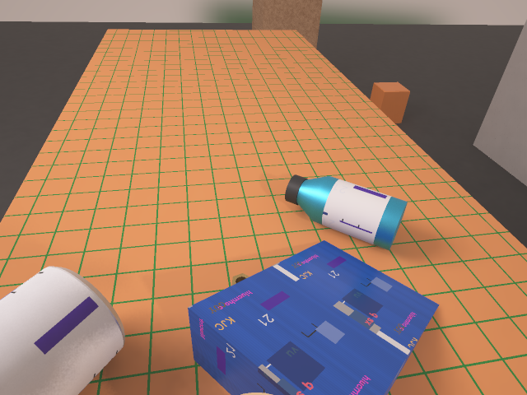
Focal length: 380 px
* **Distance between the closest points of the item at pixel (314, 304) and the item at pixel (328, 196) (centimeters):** 1.4
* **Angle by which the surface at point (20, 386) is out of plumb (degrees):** 39
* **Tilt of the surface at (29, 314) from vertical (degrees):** 80
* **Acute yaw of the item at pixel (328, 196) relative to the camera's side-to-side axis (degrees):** 30
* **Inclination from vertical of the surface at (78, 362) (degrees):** 17
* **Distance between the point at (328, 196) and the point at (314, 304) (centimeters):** 12.3
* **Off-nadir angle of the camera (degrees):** 53
